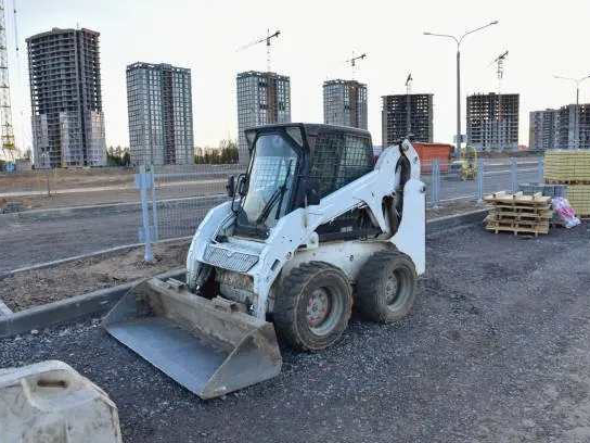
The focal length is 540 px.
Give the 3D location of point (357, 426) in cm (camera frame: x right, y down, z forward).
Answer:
(47, 153, 408)

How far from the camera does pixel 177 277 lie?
788 centimetres

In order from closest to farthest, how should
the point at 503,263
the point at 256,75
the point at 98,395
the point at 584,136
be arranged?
the point at 98,395
the point at 503,263
the point at 256,75
the point at 584,136

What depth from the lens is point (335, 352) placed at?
5489 millimetres

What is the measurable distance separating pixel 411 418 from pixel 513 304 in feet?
11.8

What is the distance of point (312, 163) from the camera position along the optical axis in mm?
5840

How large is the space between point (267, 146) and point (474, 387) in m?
3.24

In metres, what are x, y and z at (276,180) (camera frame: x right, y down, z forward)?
(-0.21, -0.44, 5.86)

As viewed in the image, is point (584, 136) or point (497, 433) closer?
point (497, 433)

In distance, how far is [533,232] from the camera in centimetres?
1237

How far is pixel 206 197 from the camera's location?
35.7 feet

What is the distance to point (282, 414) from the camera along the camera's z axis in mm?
4269

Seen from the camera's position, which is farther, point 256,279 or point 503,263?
point 503,263

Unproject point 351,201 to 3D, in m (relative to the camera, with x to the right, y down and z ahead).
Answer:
(0.64, -0.22, 6.08)

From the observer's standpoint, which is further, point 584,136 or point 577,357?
point 584,136

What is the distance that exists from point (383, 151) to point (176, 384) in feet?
11.8

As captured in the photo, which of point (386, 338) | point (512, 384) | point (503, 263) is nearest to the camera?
point (512, 384)

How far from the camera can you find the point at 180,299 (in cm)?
560

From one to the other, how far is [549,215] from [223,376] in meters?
10.1

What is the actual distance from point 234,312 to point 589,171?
12.8 metres

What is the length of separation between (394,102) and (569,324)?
4807 cm

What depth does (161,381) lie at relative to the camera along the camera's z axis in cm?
486

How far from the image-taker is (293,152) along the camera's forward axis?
580cm
